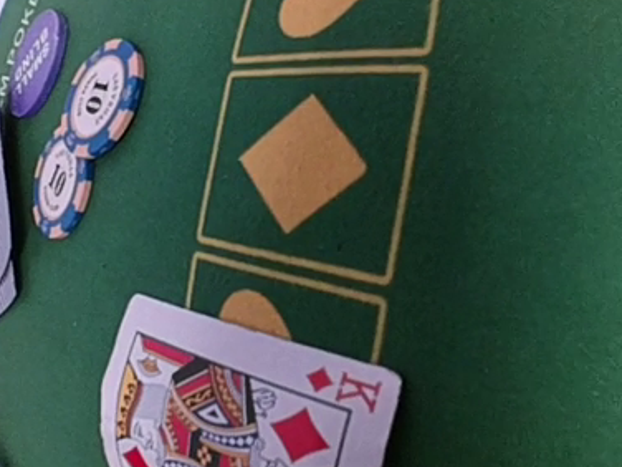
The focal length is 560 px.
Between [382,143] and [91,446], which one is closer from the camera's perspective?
[382,143]

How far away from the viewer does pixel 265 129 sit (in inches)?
5.03

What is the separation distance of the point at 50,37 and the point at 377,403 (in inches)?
7.52

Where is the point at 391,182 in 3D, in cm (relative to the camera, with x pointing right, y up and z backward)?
(1.5, 1.0, -10.6)

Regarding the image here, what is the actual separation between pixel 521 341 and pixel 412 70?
5.5cm

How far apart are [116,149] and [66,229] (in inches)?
1.31

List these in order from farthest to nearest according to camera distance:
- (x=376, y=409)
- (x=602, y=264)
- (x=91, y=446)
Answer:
1. (x=91, y=446)
2. (x=376, y=409)
3. (x=602, y=264)

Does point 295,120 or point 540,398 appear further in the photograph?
point 295,120

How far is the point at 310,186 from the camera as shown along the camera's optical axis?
11.8 centimetres

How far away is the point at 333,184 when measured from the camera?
4.51 inches

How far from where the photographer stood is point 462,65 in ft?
0.33

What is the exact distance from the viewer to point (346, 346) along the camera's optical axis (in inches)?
4.26

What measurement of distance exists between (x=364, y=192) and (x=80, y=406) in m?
0.12

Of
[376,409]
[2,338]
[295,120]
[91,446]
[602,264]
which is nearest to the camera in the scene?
[602,264]

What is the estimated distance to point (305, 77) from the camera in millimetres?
122

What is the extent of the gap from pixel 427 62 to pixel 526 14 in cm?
2.1

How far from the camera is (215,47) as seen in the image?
142mm

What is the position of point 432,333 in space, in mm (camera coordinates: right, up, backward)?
(22, -18, -98)

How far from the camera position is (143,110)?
15.9cm

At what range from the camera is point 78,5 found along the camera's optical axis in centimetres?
19.9

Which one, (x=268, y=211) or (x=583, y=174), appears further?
(x=268, y=211)

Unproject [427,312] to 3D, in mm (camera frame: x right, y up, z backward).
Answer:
(21, -14, -99)

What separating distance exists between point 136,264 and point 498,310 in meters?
0.10
